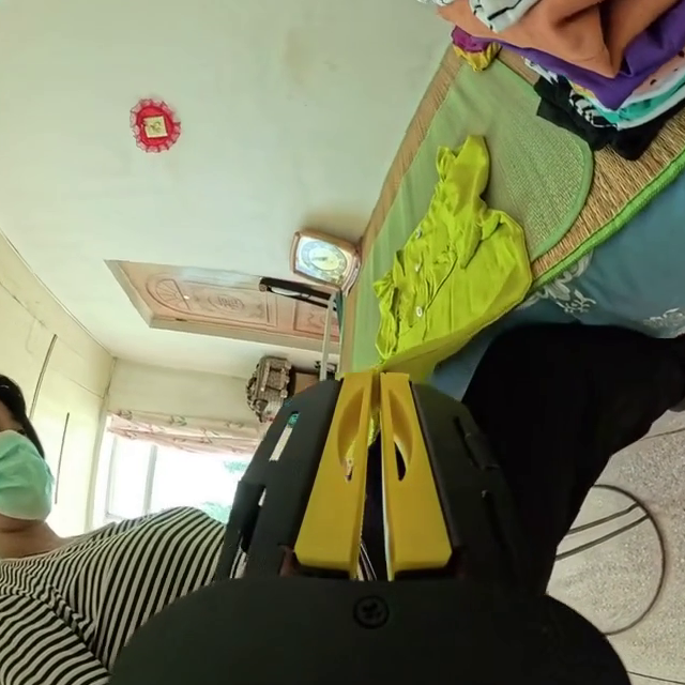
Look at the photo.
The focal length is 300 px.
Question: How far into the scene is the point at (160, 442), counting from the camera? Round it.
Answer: Approximately 122in.

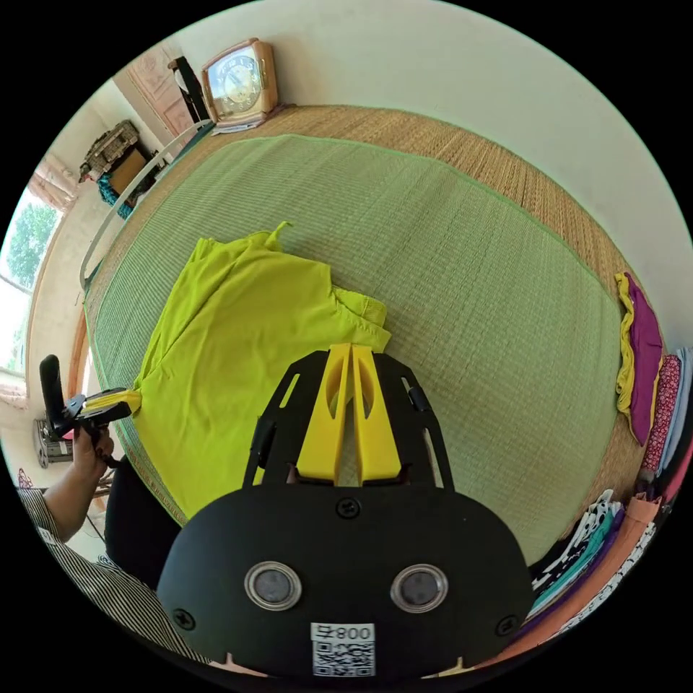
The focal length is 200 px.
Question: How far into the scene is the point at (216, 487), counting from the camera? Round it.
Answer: Approximately 8in.

